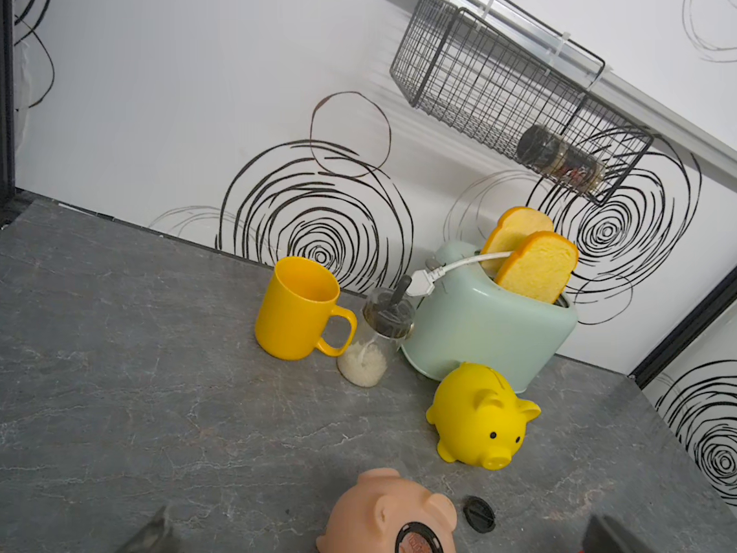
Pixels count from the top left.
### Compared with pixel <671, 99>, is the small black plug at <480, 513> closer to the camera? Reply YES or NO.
YES

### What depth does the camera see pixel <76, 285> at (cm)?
49.6 cm

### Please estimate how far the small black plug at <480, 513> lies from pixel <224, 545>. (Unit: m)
0.277 m

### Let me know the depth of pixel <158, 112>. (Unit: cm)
59.2 cm

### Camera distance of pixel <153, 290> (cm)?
53.8 cm

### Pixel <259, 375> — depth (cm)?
50.7 cm

